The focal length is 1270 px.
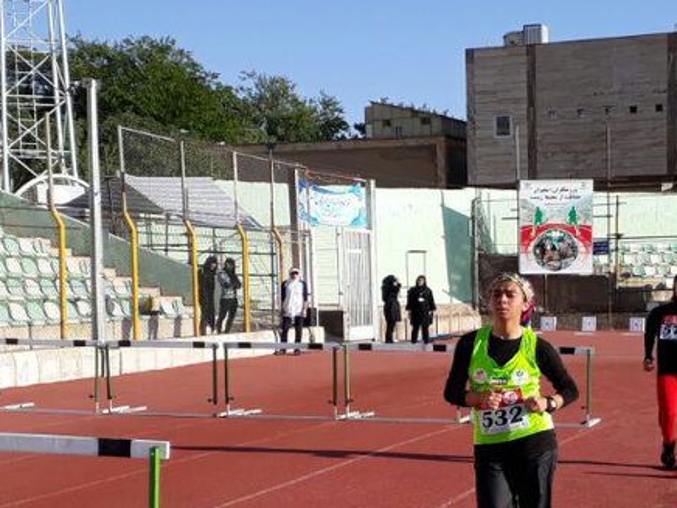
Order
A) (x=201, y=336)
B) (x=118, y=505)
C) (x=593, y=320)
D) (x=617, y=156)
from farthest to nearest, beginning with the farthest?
(x=617, y=156), (x=593, y=320), (x=201, y=336), (x=118, y=505)

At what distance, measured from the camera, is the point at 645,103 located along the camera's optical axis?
2235 inches

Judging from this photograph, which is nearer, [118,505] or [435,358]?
[118,505]

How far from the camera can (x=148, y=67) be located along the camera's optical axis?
7925cm

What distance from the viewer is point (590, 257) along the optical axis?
34.4m

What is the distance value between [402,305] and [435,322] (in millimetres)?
1615

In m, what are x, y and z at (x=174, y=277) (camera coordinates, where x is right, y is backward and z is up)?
(-3.44, -27.77, -0.53)

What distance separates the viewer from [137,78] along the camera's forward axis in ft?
257

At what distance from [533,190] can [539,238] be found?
1.33 m

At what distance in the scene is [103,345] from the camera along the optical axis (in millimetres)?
15571

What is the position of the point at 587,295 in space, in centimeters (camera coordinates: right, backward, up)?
(725, -3660, -120)

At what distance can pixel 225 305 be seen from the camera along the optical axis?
26.2 meters

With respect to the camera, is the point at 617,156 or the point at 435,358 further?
the point at 617,156

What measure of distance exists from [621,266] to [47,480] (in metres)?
29.5

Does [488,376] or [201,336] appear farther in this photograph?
[201,336]

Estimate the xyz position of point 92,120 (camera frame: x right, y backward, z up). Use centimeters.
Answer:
(-362, -1984, 194)

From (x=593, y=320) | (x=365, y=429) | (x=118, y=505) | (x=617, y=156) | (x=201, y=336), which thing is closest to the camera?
(x=118, y=505)

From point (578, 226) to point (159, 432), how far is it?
2210 centimetres

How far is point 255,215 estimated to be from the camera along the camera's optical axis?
35982 mm

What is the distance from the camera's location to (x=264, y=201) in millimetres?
36252

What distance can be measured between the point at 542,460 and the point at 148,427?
882cm

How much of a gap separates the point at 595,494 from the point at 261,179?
2981 centimetres

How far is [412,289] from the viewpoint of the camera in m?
29.4
